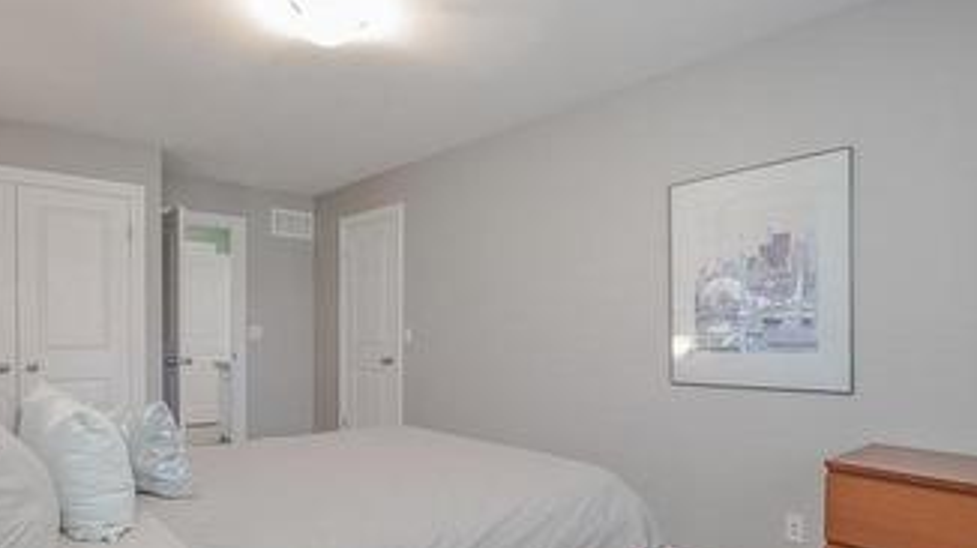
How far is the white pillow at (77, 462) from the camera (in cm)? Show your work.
Endpoints: (43, 383), (115, 540)
Real size ≈ 40.3 cm
Apparent size = √((115 - 43)² + (540 - 383)²) = 173 px
Focal length ≈ 620 px
Depth = focal length · real size / apparent size = 620 · 40.3 / 173 = 144.4 cm
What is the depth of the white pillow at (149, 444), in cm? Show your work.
Endpoints: (147, 403), (174, 499)
Real size ≈ 28.7 cm
Apparent size = √((174 - 147)² + (499 - 403)²) = 100 px
Depth = focal length · real size / apparent size = 620 · 28.7 / 100 = 177.9 cm
